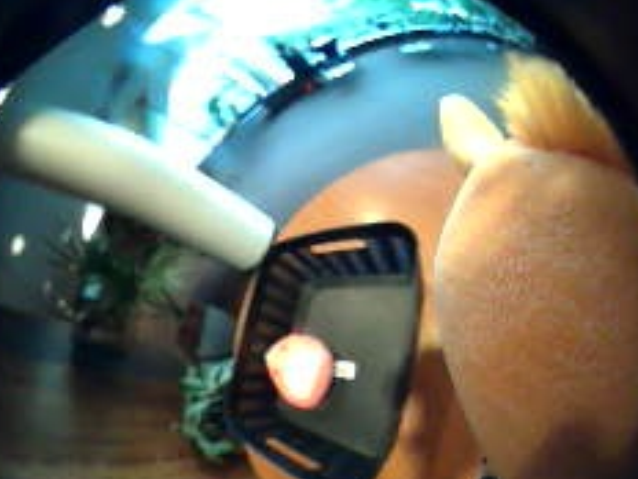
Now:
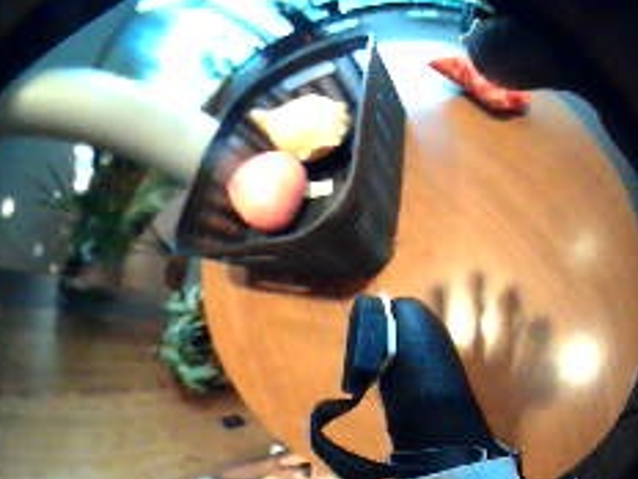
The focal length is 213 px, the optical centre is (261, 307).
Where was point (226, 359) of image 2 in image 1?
[260, 476]
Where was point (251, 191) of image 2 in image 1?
[287, 381]
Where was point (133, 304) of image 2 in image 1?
[146, 362]
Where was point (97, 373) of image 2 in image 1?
[119, 441]
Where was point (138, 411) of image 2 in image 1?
out of view
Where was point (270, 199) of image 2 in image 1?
[302, 391]
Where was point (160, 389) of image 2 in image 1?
[180, 459]
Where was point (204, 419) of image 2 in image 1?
out of view
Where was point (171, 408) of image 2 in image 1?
out of view
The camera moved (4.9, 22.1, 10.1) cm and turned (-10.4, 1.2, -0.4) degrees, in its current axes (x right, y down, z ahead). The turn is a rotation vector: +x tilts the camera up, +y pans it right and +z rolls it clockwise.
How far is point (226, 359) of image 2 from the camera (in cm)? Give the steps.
Same point in image 1: (260, 476)
Lens distortion: too large to triangulate
Estimated depth ≈ 37.8 cm
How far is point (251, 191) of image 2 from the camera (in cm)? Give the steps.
Same point in image 1: (287, 381)
Lens distortion: too large to triangulate
Estimated depth ≈ 26.9 cm
